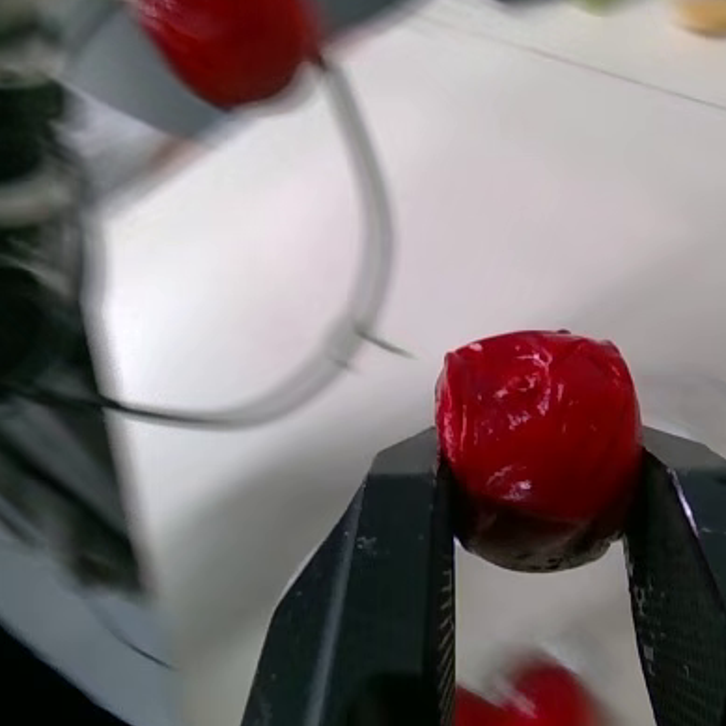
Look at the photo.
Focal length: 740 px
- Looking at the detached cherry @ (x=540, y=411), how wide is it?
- 2.2 centimeters
